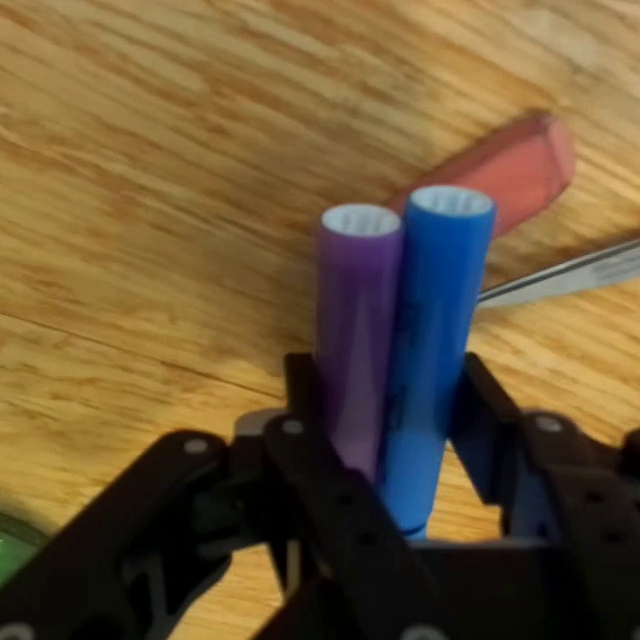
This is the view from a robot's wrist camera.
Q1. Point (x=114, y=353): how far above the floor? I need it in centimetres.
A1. It's 0.0 cm up.

